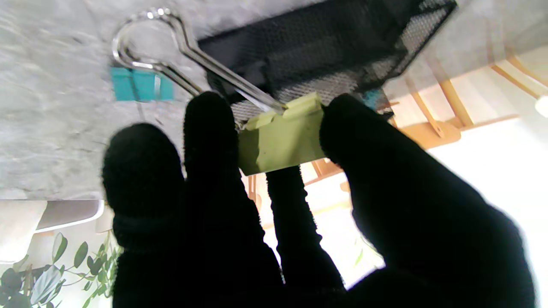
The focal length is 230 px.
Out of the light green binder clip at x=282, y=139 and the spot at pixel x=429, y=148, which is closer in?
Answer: The light green binder clip at x=282, y=139, I think.
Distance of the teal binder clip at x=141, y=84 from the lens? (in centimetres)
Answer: Depth: 20.8 centimetres.
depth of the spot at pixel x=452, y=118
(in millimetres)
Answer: Roughly 415 millimetres.
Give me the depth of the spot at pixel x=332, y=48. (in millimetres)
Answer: Approximately 216 millimetres.
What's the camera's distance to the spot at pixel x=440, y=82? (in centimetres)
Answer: Approximately 44.4 centimetres.
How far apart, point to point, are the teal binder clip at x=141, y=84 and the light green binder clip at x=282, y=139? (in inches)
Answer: Roughly 6.5 inches.
